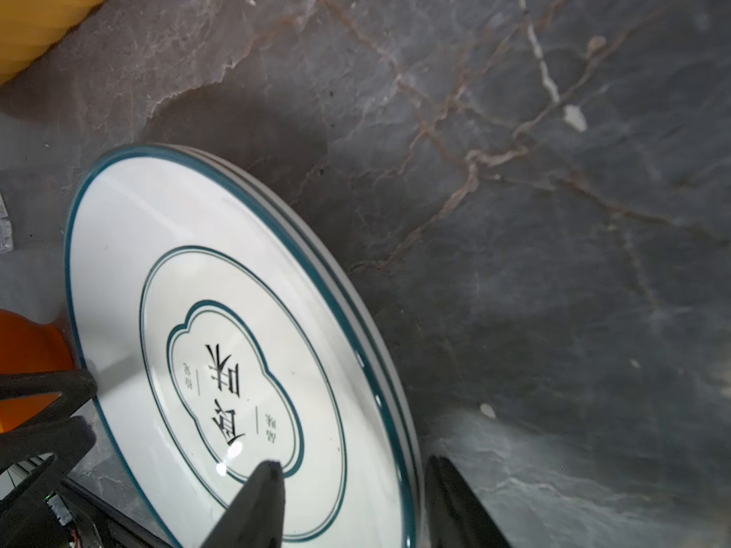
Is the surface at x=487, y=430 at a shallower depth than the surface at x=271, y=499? Nope
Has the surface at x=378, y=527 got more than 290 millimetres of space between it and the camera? Nope
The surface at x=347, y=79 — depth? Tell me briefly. Looks like 104 millimetres.
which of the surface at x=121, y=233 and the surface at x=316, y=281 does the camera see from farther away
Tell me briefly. The surface at x=121, y=233 is further.
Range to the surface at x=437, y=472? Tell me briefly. Roughly 87 millimetres.
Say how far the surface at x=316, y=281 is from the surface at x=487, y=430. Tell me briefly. Approximately 69 millimetres.
